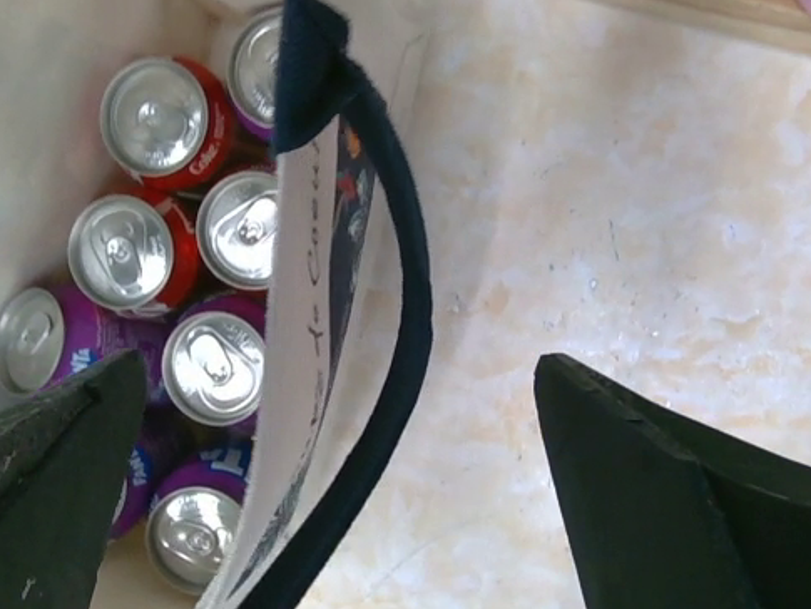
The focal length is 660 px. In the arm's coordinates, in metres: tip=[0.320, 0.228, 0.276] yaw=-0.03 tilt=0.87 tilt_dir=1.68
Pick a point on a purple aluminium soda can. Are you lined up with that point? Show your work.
Purple aluminium soda can: at (54, 333)
Spot straight below the gripper: (414, 300)
Gap right in the picture ~ -0.171 m
Gap up in the picture ~ -0.013 m
Picture right, in the arm's axes = (cos(yaw), sin(yaw)) = (cos(-0.03), sin(-0.03)) = (1.000, -0.030)
Picture up, in the arm's axes = (-sin(yaw), cos(yaw)) = (0.030, 1.000)
Move = gap right * picture right + gap up * picture up = -0.171 * (1.000, -0.030) + (-0.013) * (0.030, 1.000) = (-0.171, -0.008) m
New position = tip + move = (0.320, 0.228) + (-0.171, -0.008) = (0.149, 0.220) m
Distance to move = sqrt((-0.171)**2 + (-0.008)**2) = 0.171 m
Lined up (within 0.02 m)? 0.171 >= 0.02, so no
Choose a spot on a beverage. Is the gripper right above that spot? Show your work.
Beverage: at (255, 54)
Spot straight below the gripper: (414, 300)
Gap right in the picture ~ -0.066 m
Gap up in the picture ~ 0.117 m
Picture right, in the arm's axes = (cos(yaw), sin(yaw)) = (cos(-0.03), sin(-0.03)) = (1.000, -0.030)
Picture up, in the arm's axes = (-sin(yaw), cos(yaw)) = (0.030, 1.000)
Move = gap right * picture right + gap up * picture up = -0.066 * (1.000, -0.030) + 0.117 * (0.030, 1.000) = (-0.062, 0.119) m
New position = tip + move = (0.320, 0.228) + (-0.062, 0.119) = (0.258, 0.347) m
Distance to move = sqrt((-0.062)**2 + 0.119**2) = 0.134 m
Lined up (within 0.02 m)? 0.134 >= 0.02, so no
